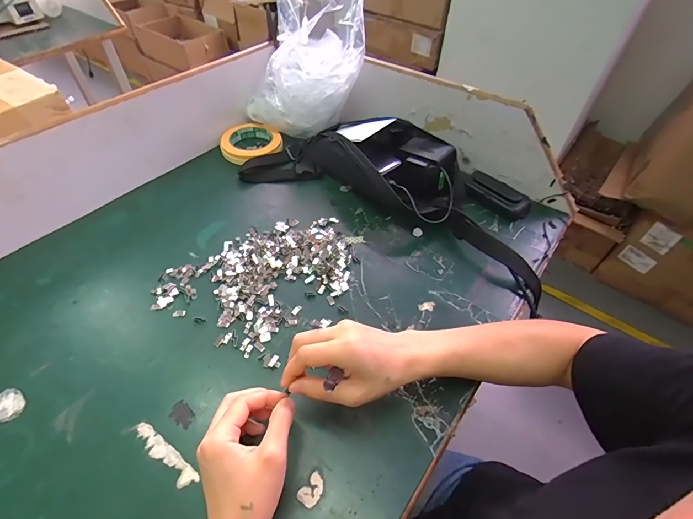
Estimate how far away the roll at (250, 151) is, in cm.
67.8
